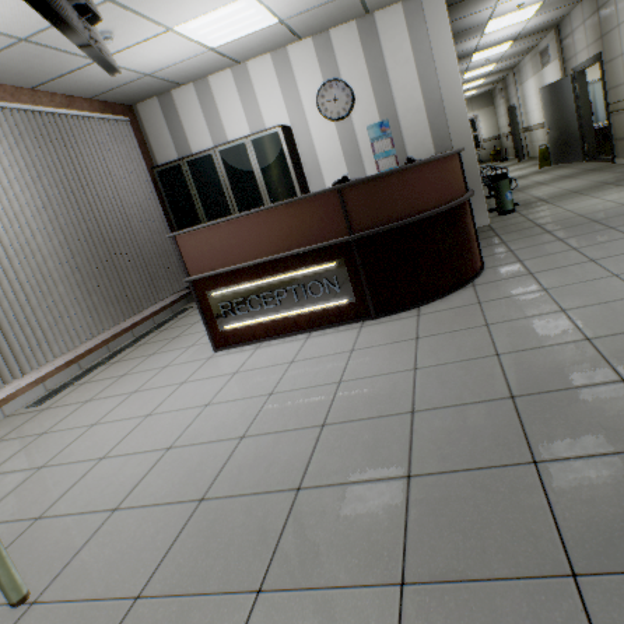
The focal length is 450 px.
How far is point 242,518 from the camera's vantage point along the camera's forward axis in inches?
78.1

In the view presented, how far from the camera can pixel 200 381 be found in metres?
3.80

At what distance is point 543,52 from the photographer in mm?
11679

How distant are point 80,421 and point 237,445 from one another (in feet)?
6.06

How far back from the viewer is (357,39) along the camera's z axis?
244 inches

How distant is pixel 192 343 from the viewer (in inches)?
199

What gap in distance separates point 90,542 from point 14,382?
10.6 ft

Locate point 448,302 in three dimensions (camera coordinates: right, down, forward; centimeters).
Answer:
(118, -8, 378)

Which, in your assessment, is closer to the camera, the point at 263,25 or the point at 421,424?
the point at 421,424

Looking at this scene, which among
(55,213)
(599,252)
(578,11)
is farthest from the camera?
(578,11)

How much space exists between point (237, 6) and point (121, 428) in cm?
439

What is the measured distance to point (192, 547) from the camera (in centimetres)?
191

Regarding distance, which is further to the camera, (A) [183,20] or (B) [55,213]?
(B) [55,213]

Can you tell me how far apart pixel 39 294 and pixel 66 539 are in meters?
3.47

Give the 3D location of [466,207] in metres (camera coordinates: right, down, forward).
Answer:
(1.49, -1.00, 4.16)

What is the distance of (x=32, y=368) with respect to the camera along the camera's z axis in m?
4.80

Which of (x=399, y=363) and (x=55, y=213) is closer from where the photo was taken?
(x=399, y=363)

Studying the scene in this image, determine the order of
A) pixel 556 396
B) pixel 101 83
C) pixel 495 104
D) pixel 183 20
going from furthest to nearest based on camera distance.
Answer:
pixel 495 104
pixel 101 83
pixel 183 20
pixel 556 396

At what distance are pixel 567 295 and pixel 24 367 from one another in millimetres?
5013

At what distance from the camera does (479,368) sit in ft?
8.37

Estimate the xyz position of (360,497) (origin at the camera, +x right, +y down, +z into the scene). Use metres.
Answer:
(0.20, 0.76, 1.87)

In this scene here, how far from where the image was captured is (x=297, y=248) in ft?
12.8

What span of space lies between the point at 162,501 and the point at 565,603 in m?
1.79
